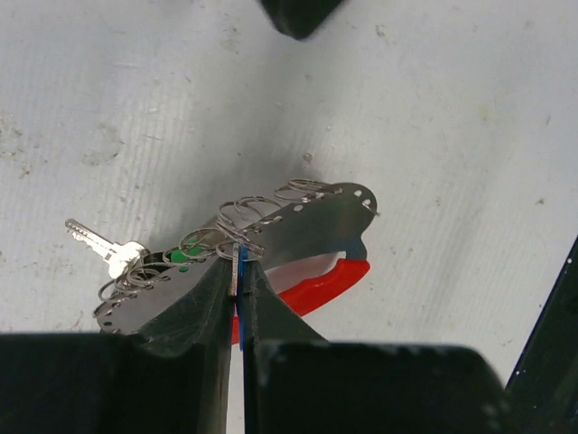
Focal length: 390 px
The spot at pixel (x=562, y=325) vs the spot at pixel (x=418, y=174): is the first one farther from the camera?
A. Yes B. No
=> A
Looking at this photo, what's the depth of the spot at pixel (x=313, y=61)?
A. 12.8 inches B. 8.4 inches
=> B
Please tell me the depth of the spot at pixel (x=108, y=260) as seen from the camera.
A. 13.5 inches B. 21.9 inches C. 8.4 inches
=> C
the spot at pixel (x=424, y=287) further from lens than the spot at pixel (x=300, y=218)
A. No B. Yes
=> B
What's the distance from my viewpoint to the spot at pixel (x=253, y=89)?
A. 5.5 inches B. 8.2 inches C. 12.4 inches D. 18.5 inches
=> B
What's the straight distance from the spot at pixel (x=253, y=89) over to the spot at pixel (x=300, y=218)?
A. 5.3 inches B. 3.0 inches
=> B
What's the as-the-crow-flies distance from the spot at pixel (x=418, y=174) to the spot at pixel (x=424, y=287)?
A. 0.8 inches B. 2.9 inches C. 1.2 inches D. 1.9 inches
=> B
